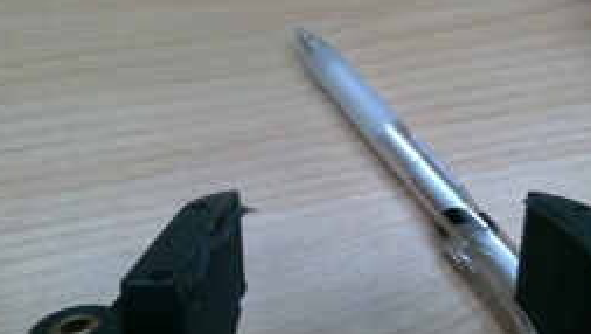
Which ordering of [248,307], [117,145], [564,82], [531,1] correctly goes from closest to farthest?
1. [248,307]
2. [117,145]
3. [564,82]
4. [531,1]

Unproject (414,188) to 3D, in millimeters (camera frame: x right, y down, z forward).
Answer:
(35, 6, 145)

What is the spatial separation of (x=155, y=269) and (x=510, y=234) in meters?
0.107

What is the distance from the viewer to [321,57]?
0.556ft

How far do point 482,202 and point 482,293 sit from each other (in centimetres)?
3.0

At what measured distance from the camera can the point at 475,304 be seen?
129 mm

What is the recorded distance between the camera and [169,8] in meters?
0.194

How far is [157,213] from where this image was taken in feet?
0.470

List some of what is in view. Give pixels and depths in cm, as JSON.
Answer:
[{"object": "pen", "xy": [398, 145], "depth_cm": 14.8}]

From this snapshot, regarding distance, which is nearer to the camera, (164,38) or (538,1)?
(164,38)

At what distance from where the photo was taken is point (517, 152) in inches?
6.25

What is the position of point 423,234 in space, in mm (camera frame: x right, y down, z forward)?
(36, 19, 141)

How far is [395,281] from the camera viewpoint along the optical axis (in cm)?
13.2

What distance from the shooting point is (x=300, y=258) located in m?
0.136

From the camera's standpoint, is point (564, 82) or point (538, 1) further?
point (538, 1)

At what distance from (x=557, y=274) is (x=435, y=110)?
0.311 feet

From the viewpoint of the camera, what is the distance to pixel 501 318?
0.126m

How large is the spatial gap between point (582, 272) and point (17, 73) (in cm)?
17.3
